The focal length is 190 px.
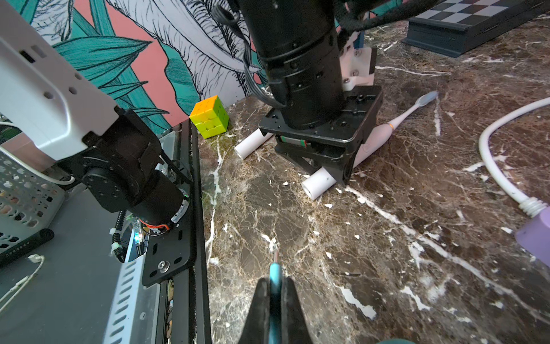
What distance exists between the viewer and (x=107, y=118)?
200 mm

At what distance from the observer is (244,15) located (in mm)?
121

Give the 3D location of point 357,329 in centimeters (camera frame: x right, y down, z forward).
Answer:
(6.8, 11.4, 15.4)

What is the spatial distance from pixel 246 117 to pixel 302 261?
1.065 ft

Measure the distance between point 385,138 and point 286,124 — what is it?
0.142 meters

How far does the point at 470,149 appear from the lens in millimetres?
212

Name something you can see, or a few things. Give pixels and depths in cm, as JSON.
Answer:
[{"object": "teal charging plug", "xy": [274, 272], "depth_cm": 9.2}]

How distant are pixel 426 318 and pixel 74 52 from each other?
2.224 feet

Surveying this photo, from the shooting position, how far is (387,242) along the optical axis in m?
0.184

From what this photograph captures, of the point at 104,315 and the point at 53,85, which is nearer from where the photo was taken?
the point at 53,85

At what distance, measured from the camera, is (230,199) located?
29.2cm

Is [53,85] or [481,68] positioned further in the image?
[481,68]

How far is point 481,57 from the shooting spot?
0.961 feet

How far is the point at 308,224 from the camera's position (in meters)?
0.223

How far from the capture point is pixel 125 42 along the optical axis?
1.341 feet

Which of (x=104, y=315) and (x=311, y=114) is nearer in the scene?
(x=311, y=114)

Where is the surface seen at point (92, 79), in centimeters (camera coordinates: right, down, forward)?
(-40.5, -20.5, 43.2)

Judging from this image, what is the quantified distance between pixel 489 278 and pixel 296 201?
17.4 centimetres
